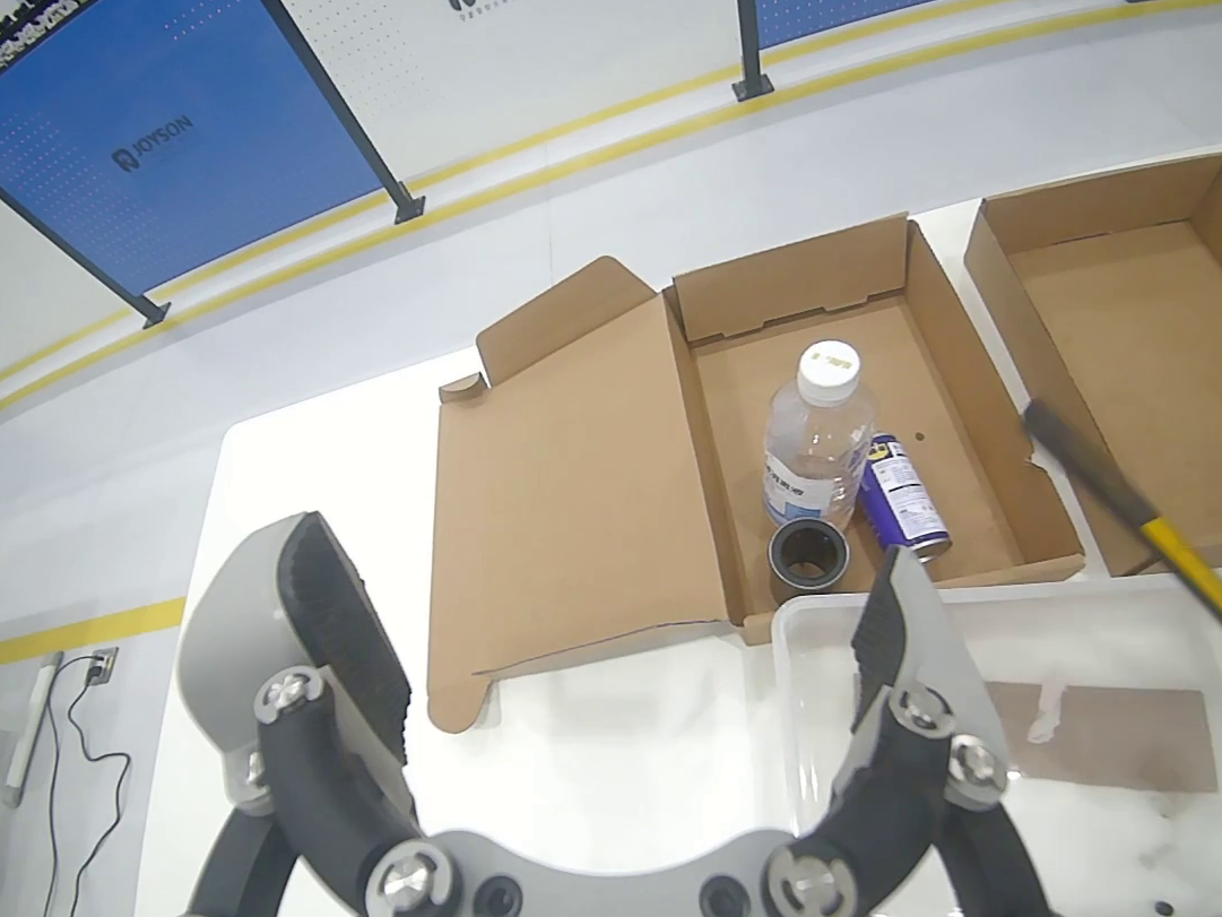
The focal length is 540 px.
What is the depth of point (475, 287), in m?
1.979
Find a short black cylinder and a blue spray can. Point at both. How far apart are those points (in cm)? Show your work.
Short black cylinder: at (809, 553), depth ≈ 36.4 cm
Blue spray can: at (906, 493), depth ≈ 37.5 cm
Difference across the image ≈ 8.3 cm
Depth difference = 37.5 - 36.4 = 1.1 cm
Distance = √(difference across the image² + depth difference²) = √(8.3² + 1.1²) = 8.4 cm
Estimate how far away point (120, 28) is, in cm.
163.4
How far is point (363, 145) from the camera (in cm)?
209.8
